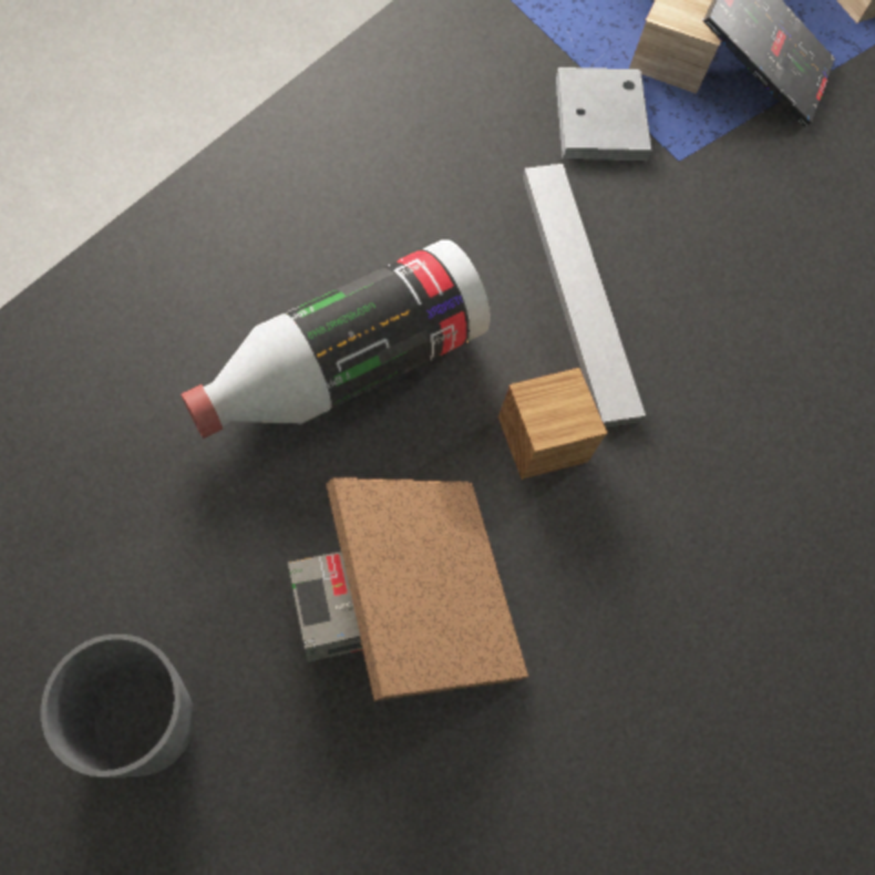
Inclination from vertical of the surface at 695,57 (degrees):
0
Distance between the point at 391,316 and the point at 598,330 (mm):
152
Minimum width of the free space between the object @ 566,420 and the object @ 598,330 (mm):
15
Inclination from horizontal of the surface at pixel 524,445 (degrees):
89
